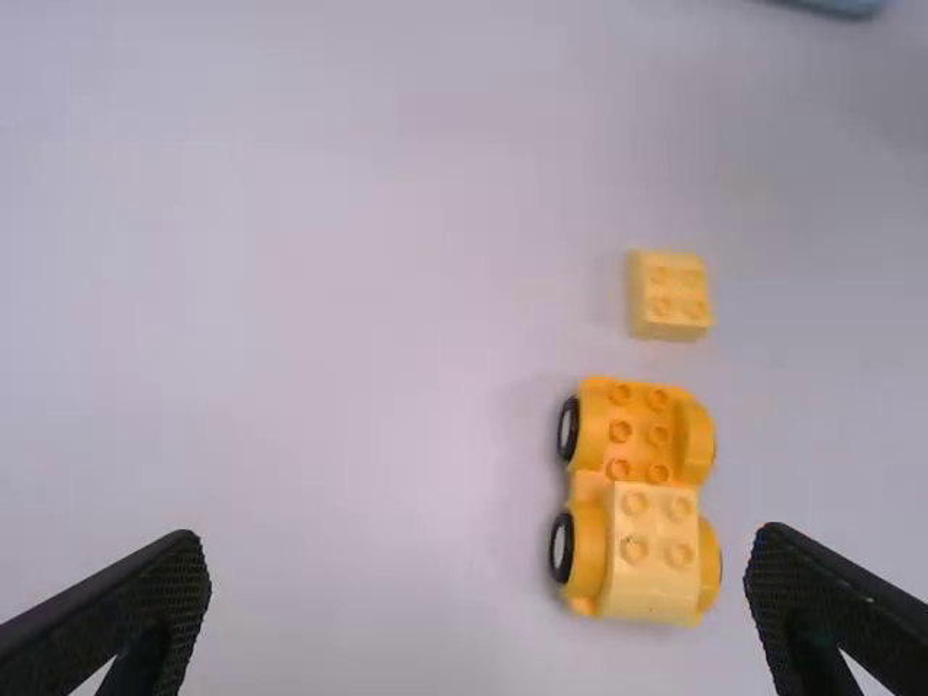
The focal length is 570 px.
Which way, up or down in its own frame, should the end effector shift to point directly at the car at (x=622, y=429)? Move down.
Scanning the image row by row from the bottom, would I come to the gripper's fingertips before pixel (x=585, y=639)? No.
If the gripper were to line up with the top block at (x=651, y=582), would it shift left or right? I'm going with right.
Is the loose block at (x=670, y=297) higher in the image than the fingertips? Yes.
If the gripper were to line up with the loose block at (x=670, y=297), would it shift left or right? I'm going with right.
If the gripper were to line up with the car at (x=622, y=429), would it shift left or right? I'm going with right.
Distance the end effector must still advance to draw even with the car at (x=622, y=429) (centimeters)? I'd say 12.2 cm.
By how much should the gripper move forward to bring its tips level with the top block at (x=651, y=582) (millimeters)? Still 69 mm.
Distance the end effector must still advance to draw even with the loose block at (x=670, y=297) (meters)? 0.176 m from the fingertips.
